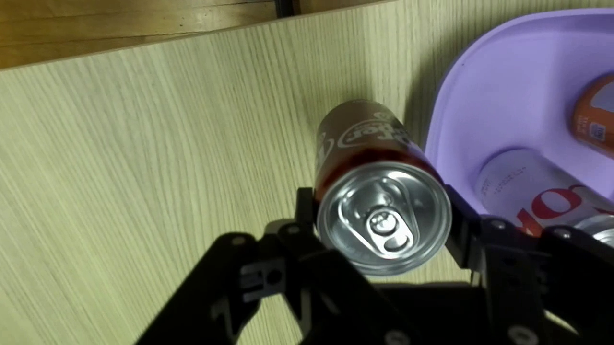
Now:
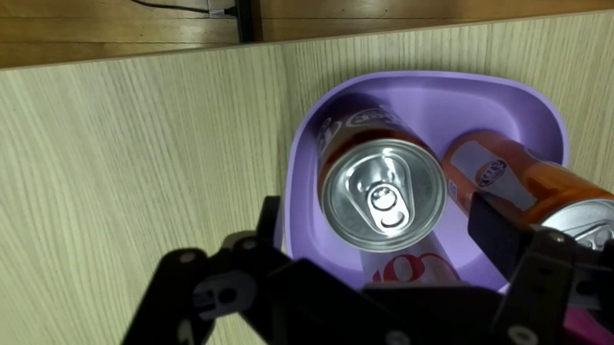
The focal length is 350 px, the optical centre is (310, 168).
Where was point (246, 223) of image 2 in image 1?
hidden
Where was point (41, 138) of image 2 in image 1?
[177, 110]
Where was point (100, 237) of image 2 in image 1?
[226, 207]
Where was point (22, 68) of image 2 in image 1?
[163, 42]
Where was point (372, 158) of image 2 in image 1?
moved
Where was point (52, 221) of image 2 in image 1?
[182, 192]
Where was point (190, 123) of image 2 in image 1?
[321, 85]
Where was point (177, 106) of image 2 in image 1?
[309, 69]
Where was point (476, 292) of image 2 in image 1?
on the gripper
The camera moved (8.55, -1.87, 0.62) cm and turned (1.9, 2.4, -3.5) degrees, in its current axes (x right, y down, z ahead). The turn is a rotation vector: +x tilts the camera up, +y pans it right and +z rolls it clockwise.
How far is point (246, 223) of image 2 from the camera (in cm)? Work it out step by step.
In image 1: hidden, so can't triangulate
Depth: about 28.0 cm
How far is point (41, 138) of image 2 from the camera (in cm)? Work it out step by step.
In image 1: (177, 110)
Lens distortion: small
Without the rotation = (177, 110) rotated by (-1.9, -2.4, 3.5) degrees = (164, 112)
Parallax in x = 164 - 41 = 123 px
Pixels from centre = 164 - 310 = -146 px
Depth = (focal length * move right - pixels from centre * move ahead) / parallax = (350 * 8.55 - (-146) * 0.62) / 123 = (2992.5 - (-90.52)) / 123 = 3083.02 / 123 = 25.1 cm
